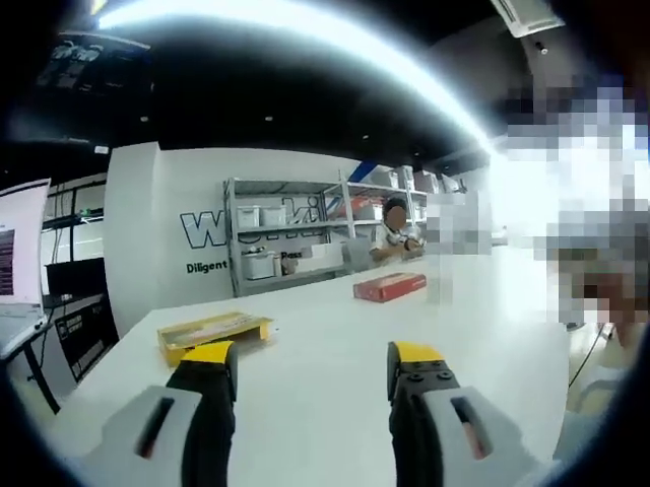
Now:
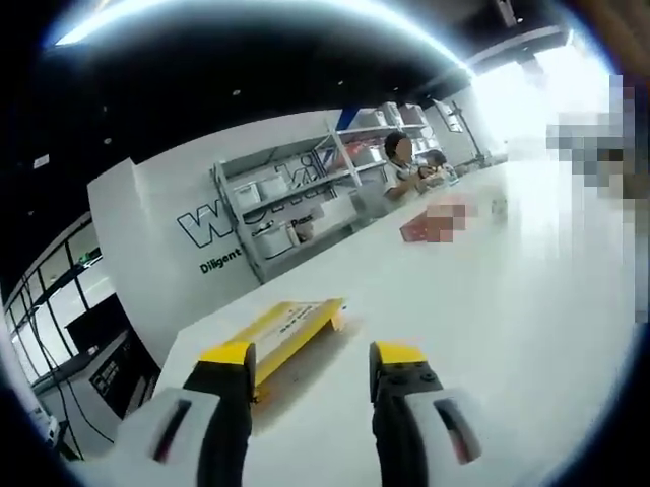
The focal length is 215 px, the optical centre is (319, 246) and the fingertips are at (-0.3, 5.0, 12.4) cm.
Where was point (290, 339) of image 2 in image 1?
[224, 331]
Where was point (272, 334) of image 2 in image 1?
[219, 327]
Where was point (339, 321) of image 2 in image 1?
[266, 334]
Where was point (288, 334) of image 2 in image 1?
[226, 329]
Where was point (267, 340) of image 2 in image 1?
[213, 329]
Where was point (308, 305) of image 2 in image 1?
[250, 317]
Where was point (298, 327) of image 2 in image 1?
[235, 326]
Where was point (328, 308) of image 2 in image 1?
[258, 322]
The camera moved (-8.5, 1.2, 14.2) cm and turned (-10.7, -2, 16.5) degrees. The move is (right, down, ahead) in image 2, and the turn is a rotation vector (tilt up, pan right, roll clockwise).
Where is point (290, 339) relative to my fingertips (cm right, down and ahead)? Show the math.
In image 1: (224, 331)
Lens distortion: too large to triangulate
Depth by eye: about 29.1 cm
Right of the camera: about -4.3 cm
Down from the camera: about 13.7 cm
Offset = (right, down, depth) - fingertips = (-4.3, 13.7, 29.1) - (-0.3, 5.0, 12.4) = (-4.0, 8.7, 16.7) cm
Would closing now pinch that exact spot? no
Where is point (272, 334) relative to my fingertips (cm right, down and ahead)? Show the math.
In image 1: (219, 327)
Lens distortion: too large to triangulate
Depth by eye: about 33.4 cm
Right of the camera: about -8.0 cm
Down from the camera: about 14.9 cm
Offset = (right, down, depth) - fingertips = (-8.0, 14.9, 33.4) - (-0.3, 5.0, 12.4) = (-7.7, 9.9, 21.0) cm
Would closing now pinch that exact spot? no
